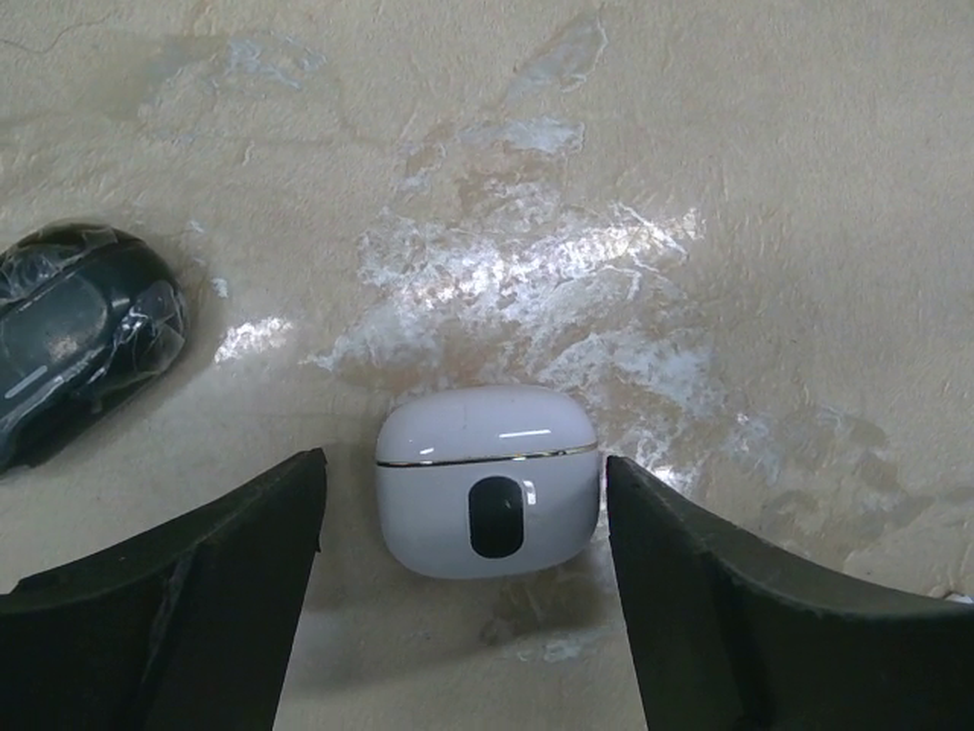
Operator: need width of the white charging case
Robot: 0.051 meters
